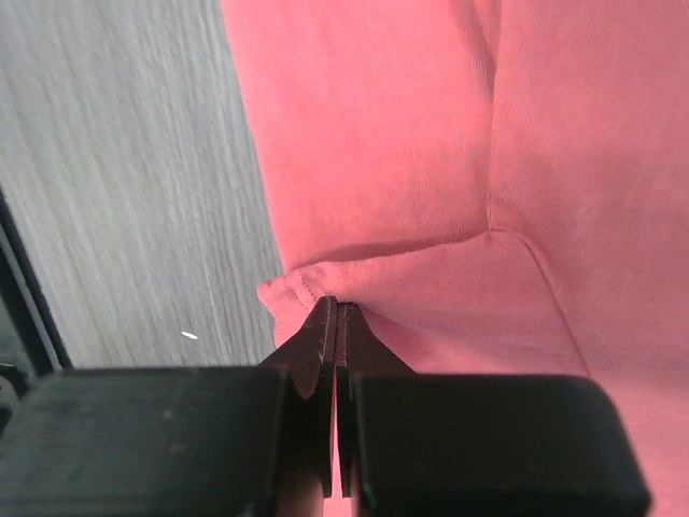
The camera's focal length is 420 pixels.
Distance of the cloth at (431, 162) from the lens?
It's about 5.4 in away.

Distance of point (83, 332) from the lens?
It's about 9.6 in away.

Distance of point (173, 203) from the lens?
It's about 7.3 in away.

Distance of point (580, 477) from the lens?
It's about 1.2 in away.

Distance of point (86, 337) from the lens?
It's about 9.6 in away.

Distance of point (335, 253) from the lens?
It's about 6.3 in away.

